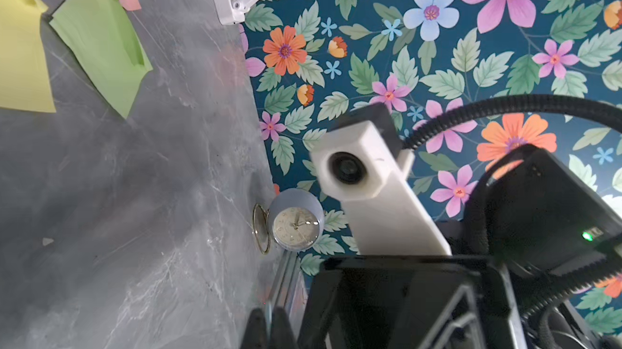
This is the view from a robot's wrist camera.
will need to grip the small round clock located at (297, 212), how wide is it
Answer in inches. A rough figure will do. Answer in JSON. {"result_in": 3}
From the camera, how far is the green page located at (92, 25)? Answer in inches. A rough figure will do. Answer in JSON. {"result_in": 9}
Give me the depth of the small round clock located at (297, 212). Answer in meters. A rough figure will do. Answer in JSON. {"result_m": 0.47}
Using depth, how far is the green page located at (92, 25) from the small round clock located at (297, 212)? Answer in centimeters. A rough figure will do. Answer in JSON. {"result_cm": 34}
